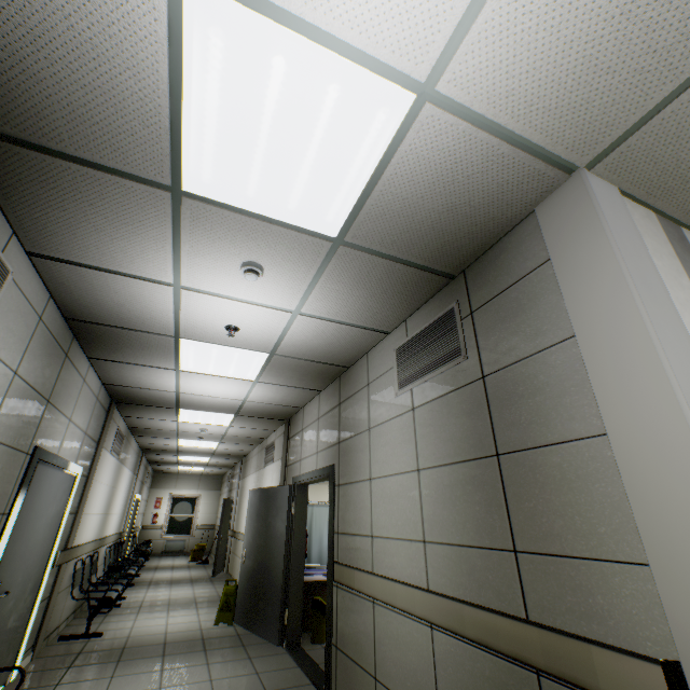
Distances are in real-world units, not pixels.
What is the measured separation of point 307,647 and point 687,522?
526cm

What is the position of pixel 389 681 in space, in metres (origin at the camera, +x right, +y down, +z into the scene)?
(0.33, 2.49, 2.55)

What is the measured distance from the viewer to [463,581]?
82.4 inches

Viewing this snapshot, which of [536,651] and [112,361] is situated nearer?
[536,651]

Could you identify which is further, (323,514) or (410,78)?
(323,514)

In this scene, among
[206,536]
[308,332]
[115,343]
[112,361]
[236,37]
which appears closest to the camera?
[236,37]

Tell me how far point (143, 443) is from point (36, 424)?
6792 mm

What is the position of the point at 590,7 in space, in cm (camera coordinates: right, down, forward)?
(89, -123, 125)

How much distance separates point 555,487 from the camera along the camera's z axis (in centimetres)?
167

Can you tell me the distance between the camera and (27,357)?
2783 mm

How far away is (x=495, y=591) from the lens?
1.88 metres

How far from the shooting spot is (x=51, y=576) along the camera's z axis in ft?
14.5

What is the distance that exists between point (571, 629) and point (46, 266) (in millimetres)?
3868

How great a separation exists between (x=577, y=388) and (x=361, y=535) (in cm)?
251

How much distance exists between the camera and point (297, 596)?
4.93m

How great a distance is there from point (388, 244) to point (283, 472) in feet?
17.2

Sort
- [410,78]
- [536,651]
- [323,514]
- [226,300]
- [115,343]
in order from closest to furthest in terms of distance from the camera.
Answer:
[410,78] < [536,651] < [226,300] < [115,343] < [323,514]

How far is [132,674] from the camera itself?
389cm

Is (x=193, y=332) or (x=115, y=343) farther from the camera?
(x=115, y=343)

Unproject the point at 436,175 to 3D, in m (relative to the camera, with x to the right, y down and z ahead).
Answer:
(0.49, -0.92, 1.87)

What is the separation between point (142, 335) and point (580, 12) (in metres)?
3.94

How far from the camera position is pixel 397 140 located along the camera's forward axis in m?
1.72

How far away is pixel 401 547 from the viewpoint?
2.71m
